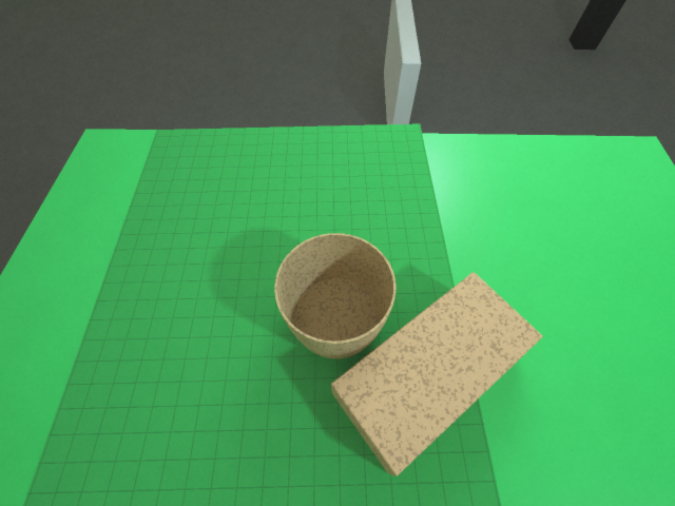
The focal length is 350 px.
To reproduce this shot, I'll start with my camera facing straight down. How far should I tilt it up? 30°.
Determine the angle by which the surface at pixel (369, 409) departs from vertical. 90°.
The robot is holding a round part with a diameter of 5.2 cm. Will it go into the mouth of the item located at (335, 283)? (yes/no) Yes.
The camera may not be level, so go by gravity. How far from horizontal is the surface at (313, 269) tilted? 83°.
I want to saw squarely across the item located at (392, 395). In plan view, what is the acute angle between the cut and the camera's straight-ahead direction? 37°.
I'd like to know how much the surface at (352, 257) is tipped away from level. 85°.
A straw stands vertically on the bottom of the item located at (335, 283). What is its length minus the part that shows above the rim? 7.4 cm.
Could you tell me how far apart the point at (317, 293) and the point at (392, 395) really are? 13.2 cm.
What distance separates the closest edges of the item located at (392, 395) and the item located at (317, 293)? 0.8 cm.
